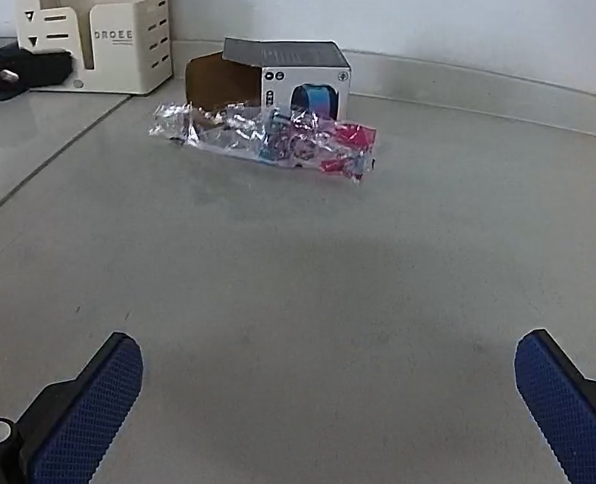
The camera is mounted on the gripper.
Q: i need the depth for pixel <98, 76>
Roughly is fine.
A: 0.52 metres
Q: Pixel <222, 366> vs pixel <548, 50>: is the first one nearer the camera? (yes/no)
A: yes
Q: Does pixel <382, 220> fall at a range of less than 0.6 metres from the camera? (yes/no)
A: yes
